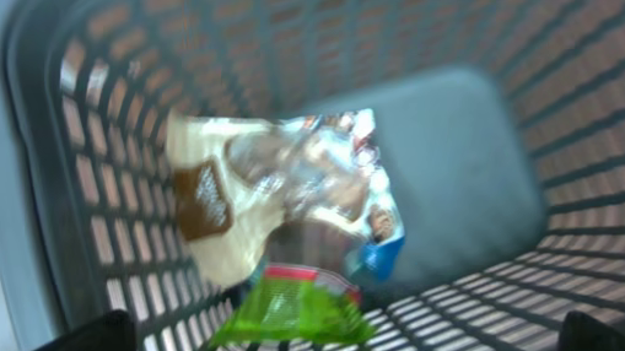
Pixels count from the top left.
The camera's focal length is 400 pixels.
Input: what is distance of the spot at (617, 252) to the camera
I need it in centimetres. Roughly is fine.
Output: 30 cm.
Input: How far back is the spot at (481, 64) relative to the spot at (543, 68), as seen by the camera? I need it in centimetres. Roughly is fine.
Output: Close to 6 cm.
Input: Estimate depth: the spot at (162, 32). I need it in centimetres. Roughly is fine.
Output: About 28 cm.
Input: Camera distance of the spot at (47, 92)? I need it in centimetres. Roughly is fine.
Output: Maybe 22 cm.
